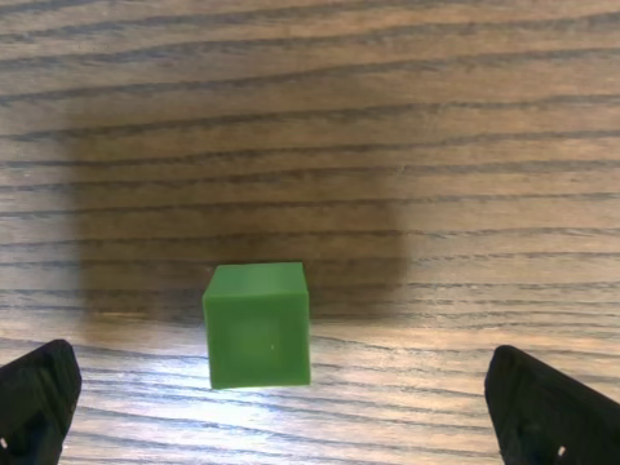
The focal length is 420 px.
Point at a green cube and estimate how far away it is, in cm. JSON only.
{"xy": [256, 323], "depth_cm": 10.5}
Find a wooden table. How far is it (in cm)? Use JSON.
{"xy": [488, 154], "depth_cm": 12.7}
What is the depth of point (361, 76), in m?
0.122
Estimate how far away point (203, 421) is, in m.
0.141
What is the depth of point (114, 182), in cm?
12.6
